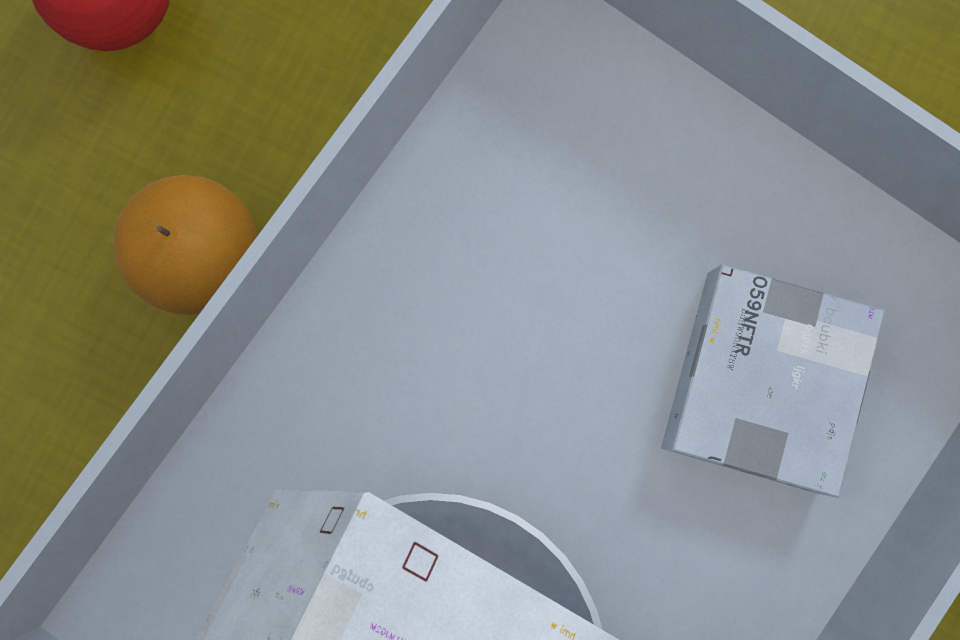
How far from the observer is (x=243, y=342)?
445 millimetres

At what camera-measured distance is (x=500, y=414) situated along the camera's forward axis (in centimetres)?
45.2

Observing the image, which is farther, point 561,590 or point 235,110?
point 235,110

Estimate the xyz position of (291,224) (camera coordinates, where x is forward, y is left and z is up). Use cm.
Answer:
(39.6, 7.6, 3.9)

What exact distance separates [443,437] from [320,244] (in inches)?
4.18

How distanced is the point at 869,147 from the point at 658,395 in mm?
144

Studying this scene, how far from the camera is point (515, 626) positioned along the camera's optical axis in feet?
0.982

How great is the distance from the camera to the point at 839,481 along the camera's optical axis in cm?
42.1

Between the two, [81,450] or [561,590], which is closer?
[561,590]

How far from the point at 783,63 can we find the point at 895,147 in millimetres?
60

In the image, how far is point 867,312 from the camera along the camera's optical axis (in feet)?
1.406

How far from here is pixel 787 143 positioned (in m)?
0.465

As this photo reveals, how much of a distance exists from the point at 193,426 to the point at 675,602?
234mm

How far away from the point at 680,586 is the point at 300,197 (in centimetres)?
24.1

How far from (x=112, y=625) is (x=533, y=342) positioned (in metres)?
0.229

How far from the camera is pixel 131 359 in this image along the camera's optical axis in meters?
0.458

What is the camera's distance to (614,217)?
462 mm

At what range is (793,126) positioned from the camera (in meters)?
0.463

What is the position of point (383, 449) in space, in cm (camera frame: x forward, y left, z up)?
(45.1, 4.4, -5.9)

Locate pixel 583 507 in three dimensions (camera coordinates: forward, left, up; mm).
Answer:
(448, -47, -86)
